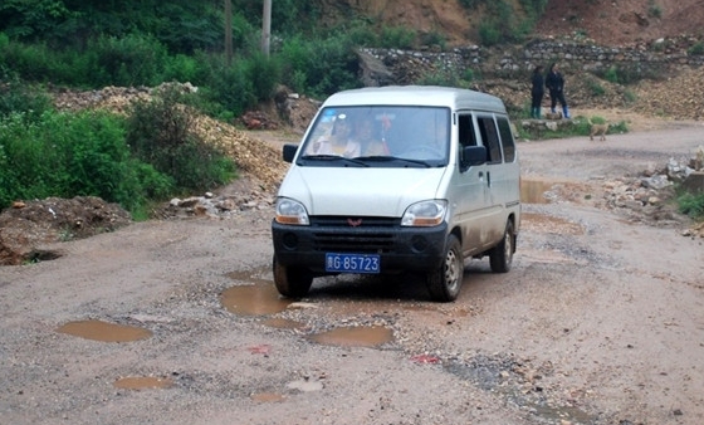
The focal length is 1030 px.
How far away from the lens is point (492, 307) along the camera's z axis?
9701 mm

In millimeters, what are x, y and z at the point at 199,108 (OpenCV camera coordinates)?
(-3064, -2083, 20810)

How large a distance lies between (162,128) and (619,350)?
12.0 m

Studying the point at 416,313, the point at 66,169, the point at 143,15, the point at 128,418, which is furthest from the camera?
the point at 143,15

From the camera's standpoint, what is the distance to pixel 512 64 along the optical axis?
43097mm

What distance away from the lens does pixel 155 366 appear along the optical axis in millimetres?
7347

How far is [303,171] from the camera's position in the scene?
10.0 metres

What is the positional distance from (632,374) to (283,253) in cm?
345

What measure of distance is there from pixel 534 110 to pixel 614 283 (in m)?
23.5

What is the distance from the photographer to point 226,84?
3107 centimetres

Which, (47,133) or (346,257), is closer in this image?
(346,257)

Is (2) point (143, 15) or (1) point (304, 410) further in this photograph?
(2) point (143, 15)

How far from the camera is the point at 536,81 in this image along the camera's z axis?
34.2 metres

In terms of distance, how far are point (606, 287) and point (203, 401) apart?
5.81 metres

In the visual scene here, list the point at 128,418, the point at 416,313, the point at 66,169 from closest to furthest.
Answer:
the point at 128,418 < the point at 416,313 < the point at 66,169

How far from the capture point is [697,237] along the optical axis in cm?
1589

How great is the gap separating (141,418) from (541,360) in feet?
10.4

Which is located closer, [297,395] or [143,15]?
[297,395]

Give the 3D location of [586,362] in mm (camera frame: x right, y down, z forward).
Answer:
(1783, 1143, 7819)

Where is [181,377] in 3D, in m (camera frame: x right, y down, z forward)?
(-1.16, 1.13, 7.07)

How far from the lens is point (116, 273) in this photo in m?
11.3

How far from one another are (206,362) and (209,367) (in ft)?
0.46

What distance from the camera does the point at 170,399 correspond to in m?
6.56
